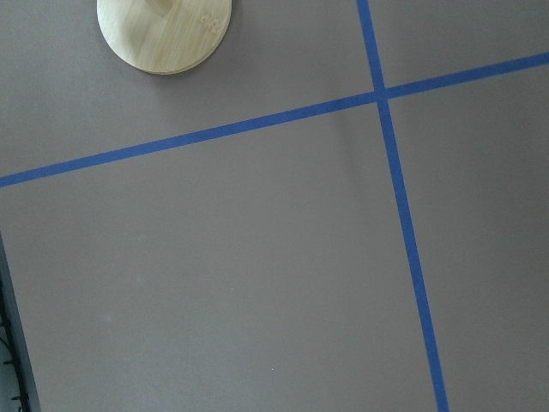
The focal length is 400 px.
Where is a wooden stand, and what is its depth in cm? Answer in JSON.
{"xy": [160, 36], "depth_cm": 36.4}
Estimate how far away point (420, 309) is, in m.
0.368
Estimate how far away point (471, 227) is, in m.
0.361
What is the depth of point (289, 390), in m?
0.383
